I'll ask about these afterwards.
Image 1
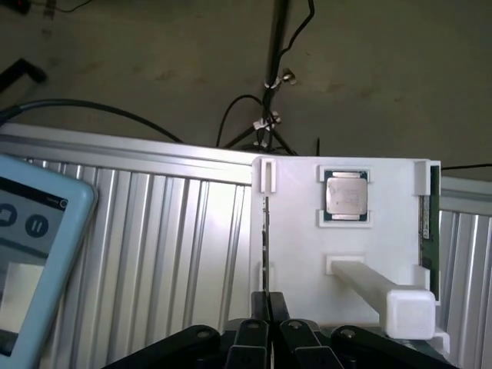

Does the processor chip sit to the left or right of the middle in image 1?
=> Right
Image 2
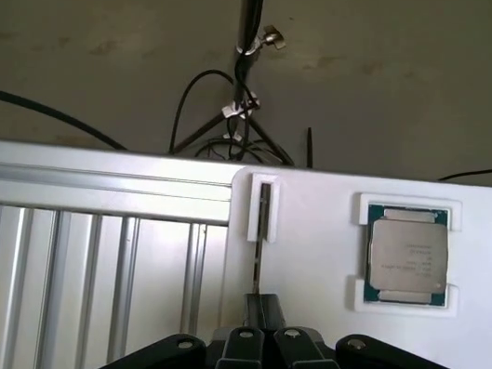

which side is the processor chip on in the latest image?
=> Right
